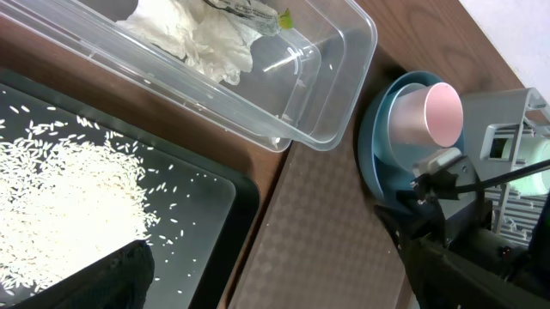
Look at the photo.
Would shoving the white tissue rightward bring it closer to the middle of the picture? Yes.
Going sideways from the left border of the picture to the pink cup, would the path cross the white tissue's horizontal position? Yes.
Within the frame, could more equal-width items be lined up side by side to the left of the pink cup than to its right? Yes.
